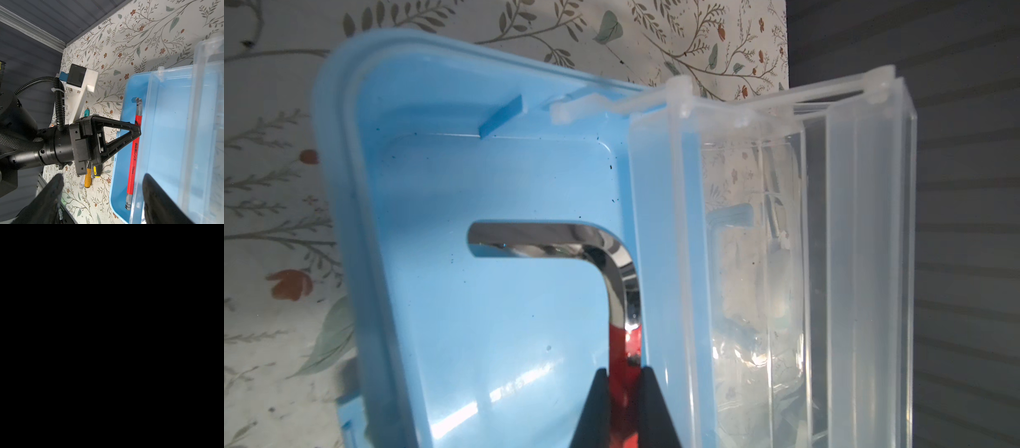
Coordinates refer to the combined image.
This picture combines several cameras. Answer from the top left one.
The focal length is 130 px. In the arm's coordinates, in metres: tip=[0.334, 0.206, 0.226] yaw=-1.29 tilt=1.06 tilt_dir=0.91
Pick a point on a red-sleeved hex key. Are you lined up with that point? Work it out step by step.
Red-sleeved hex key: at (134, 155)
Going straight down, the gripper lands at: (183, 163)
Offset right in the picture ≈ -0.050 m
Offset up in the picture ≈ 0.014 m
Picture right, in the arm's axes = (cos(yaw), sin(yaw)) = (cos(-1.29), sin(-1.29)) = (0.277, -0.961)
Picture up, in the arm's axes = (-sin(yaw), cos(yaw)) = (0.961, 0.277)
Move = offset right · picture right + offset up · picture up = -0.050 · (0.277, -0.961) + 0.014 · (0.961, 0.277) = (0.000, 0.052) m
Goal = tip + move = (0.334, 0.206) + (0.000, 0.052) = (0.334, 0.258) m
Length of the move = √(0.000² + 0.052²) = 0.052 m
Lined up (within 0.02 m)? 0.052 ≥ 0.02, so no
